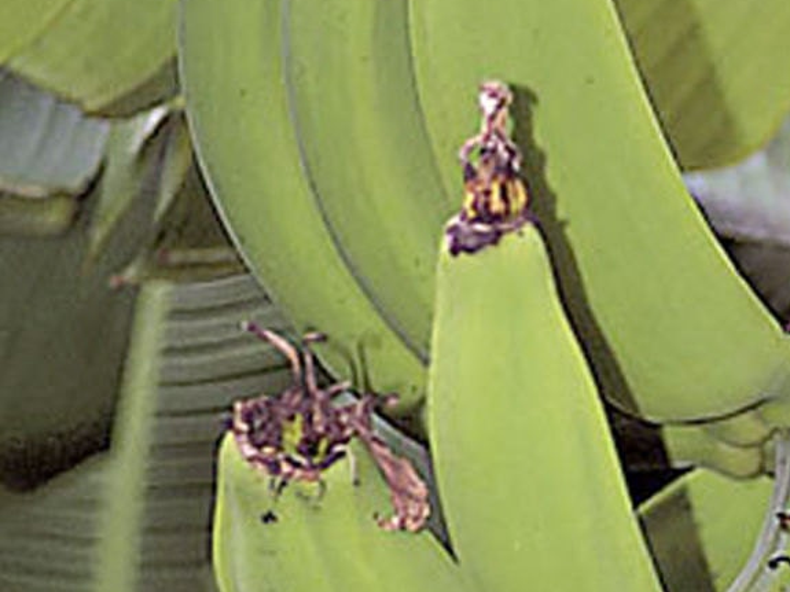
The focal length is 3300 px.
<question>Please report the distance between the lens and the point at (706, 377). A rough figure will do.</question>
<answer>Roughly 90 centimeters.</answer>
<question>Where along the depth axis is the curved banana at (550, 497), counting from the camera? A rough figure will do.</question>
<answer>Roughly 80 centimeters.</answer>
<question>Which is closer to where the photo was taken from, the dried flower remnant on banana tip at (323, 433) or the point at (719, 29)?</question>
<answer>The dried flower remnant on banana tip at (323, 433).</answer>
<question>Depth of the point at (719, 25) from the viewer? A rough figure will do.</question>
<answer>Roughly 121 centimeters.</answer>
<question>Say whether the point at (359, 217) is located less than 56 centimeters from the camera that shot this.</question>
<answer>No.</answer>
